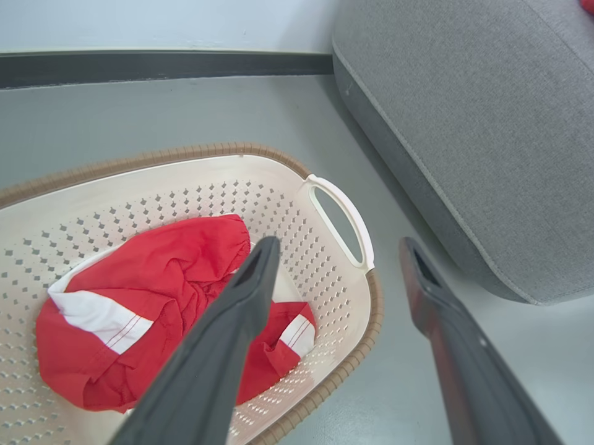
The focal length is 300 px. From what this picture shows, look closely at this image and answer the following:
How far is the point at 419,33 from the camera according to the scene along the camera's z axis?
14.42 inches

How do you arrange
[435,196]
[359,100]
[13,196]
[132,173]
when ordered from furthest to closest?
[359,100], [435,196], [132,173], [13,196]

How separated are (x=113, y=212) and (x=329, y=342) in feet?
0.78

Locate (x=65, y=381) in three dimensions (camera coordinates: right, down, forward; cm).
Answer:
(-18.8, 13.0, 25.0)

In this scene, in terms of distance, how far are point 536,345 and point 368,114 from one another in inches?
20.03

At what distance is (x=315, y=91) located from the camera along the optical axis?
0.60 metres

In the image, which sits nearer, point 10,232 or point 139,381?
point 10,232

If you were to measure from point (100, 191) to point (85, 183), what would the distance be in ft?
0.05

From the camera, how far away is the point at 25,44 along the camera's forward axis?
1.274ft

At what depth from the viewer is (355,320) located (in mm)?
276

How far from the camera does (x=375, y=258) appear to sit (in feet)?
1.51

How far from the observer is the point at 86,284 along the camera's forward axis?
0.969 ft

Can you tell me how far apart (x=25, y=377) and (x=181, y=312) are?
12.4 cm

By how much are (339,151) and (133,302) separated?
1.313 feet

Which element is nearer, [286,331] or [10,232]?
[10,232]

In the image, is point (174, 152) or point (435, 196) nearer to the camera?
point (174, 152)

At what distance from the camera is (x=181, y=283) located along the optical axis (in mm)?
306

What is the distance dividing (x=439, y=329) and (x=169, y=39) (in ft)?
1.76

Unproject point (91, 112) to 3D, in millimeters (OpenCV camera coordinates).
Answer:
(-275, -149, 433)

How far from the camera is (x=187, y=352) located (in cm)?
6.7

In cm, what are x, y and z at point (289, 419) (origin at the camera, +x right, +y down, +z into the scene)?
(-0.5, 13.6, 19.7)

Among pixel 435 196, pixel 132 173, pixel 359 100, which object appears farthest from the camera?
pixel 359 100

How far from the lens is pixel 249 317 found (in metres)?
0.08
